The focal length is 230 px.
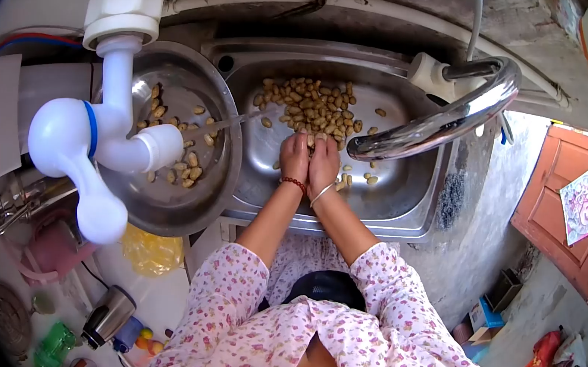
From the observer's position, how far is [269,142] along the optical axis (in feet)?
1.91

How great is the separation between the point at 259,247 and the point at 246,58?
33.4 centimetres

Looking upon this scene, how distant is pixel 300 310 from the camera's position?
0.26 m

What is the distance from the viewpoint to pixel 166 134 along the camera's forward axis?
0.13 m

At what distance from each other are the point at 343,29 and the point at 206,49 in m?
0.27

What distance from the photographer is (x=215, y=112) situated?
386mm

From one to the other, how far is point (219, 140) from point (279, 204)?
0.16m

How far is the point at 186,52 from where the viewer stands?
0.914ft

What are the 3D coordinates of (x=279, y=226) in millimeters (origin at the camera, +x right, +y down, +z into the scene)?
(-26, 77, 400)

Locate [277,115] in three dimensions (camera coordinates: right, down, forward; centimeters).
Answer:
(-4.3, -17.4, 57.1)

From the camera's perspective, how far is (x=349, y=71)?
1.683 ft

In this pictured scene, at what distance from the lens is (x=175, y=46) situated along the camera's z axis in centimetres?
27.8

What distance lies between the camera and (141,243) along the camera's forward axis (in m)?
0.40

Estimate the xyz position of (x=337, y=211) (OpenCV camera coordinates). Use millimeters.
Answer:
(73, 47, 381)

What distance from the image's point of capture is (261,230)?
383 millimetres

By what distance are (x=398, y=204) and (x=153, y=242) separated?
1.841ft

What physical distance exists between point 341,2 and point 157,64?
0.40 meters

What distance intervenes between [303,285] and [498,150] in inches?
58.13
